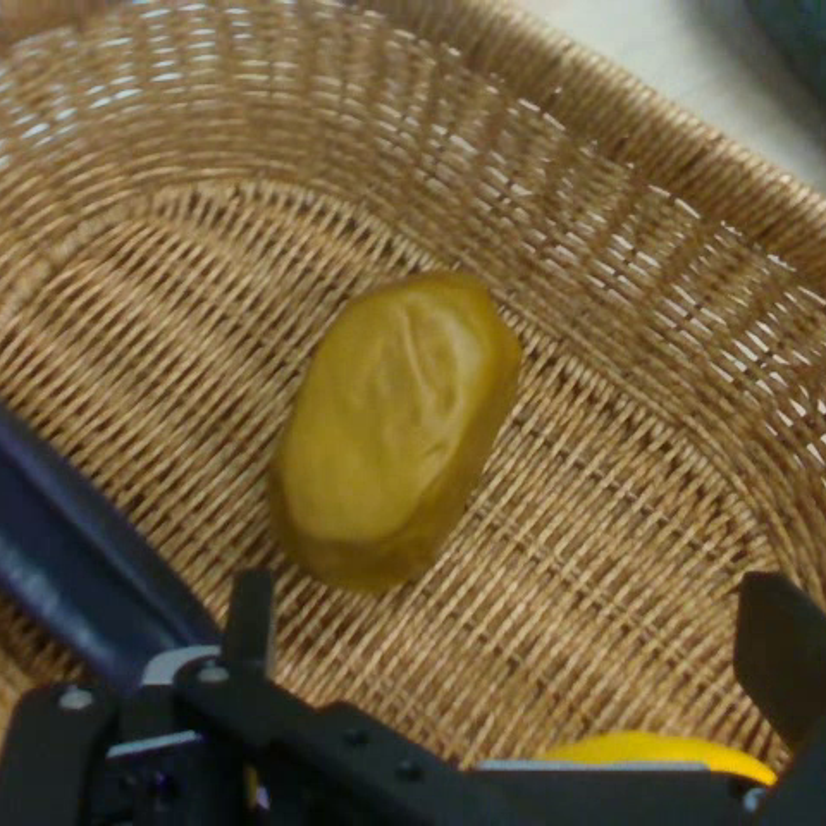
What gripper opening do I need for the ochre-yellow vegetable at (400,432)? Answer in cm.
5.4 centimeters
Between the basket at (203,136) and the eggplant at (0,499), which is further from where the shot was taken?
the basket
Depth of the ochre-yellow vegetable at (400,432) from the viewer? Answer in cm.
26.4 centimeters
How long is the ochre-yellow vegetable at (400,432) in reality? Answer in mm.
91 millimeters
